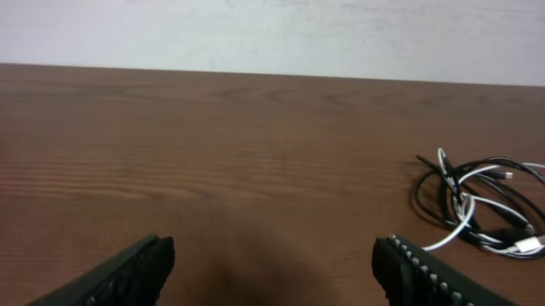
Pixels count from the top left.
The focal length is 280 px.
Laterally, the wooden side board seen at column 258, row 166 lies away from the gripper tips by twenty millimetres left.
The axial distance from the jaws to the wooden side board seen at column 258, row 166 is two hundred forty-one millimetres.
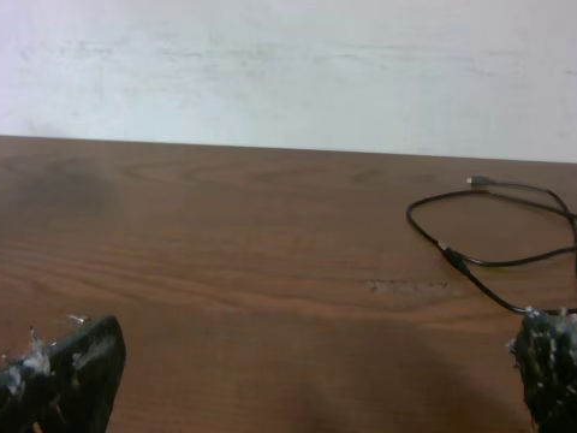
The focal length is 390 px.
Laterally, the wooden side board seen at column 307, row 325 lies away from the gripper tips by six millimetres left.
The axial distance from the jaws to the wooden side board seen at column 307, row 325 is one hundred eighty millimetres.
